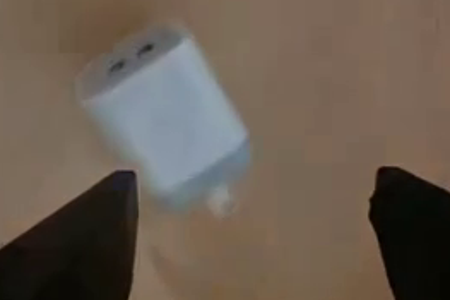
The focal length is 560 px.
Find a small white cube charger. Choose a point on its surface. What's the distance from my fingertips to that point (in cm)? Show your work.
Where the fingertips would meet: pixel (253, 184), depth ≈ 10.9 cm
Small white cube charger: pixel (163, 115), depth ≈ 13.2 cm
Forward = object depth − fingertip depth = 13.2 − 10.9 = 2.3 cm
Right of the fingertips ≈ -1.9 cm
Down from the fingertips ≈ -1.2 cm
Distance = √(forward² + right² + down²) = √(2.3² + (-1.9)² + (-1.2)²) = 3.2 cm
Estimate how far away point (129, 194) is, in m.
0.09
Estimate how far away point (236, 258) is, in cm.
19.4
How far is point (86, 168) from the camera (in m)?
0.17
